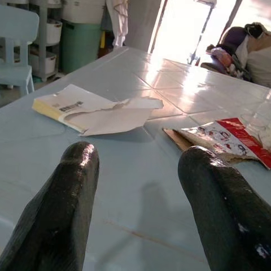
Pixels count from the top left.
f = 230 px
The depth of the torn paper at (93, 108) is 0.32 m.
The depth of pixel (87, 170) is 0.08 m.
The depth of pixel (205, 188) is 0.08 m.
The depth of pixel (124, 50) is 0.74 m.
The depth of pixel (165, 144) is 0.30 m.
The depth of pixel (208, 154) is 0.09 m.
